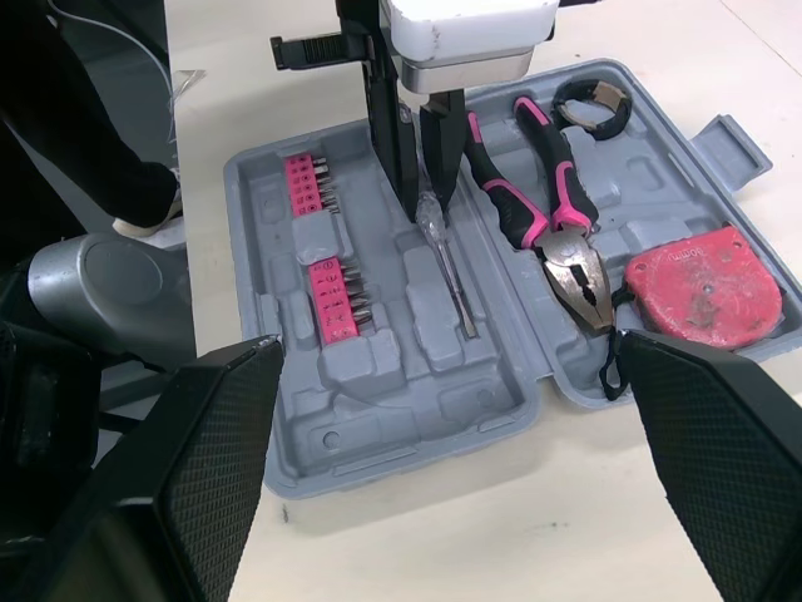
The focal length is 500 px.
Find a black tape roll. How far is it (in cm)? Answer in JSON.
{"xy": [589, 104], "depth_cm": 29.9}
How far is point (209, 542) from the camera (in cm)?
6.5
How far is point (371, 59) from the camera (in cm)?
21.3
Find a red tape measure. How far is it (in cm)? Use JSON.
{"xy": [703, 286], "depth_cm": 22.3}
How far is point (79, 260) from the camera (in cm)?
33.9
